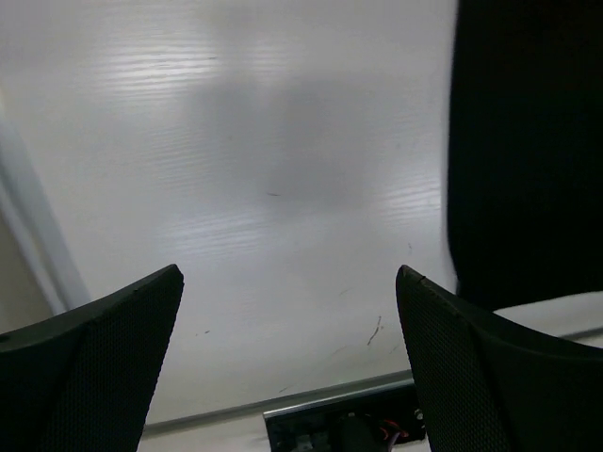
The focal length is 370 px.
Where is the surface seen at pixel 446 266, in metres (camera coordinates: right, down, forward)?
(0.150, 0.038, 0.382)

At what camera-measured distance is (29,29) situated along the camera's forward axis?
24.2 cm

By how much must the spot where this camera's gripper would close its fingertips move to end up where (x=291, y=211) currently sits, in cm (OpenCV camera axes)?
(-0.3, -3.3, 17.8)

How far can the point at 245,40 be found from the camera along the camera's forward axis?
0.266 m

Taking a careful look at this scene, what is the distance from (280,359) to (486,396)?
13.62 inches

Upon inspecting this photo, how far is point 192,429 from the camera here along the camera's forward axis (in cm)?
41.0

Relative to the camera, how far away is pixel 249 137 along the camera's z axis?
0.295m

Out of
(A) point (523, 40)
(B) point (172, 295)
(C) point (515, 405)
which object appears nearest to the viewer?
(C) point (515, 405)

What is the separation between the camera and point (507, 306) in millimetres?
421

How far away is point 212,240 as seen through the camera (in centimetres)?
32.7

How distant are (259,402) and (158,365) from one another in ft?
1.090

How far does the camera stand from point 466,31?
11.29 inches

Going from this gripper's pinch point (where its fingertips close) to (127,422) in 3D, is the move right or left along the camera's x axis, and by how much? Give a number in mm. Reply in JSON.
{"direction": "left", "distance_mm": 43}

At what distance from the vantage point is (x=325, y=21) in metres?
0.269

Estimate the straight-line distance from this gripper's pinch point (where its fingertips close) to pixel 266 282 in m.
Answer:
0.210

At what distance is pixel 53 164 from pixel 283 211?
183mm

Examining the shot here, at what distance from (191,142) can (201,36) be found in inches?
3.00

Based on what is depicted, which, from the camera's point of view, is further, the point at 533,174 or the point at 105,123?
the point at 533,174

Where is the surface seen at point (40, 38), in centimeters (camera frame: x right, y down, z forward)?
(-17.4, -12.8, 24.5)

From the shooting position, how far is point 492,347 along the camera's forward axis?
0.073 metres

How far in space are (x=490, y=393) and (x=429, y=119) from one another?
28.0 centimetres

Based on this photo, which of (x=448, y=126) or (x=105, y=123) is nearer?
(x=105, y=123)

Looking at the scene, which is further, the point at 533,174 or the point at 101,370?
the point at 533,174

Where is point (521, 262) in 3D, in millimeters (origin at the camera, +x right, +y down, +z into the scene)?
(236, 35, 394)

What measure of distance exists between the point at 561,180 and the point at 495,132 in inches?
3.76

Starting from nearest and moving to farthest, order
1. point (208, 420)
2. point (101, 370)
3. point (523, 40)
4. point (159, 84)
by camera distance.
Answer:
1. point (101, 370)
2. point (159, 84)
3. point (523, 40)
4. point (208, 420)

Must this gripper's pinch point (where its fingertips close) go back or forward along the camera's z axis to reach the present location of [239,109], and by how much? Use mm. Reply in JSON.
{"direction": "forward", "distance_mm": 136}
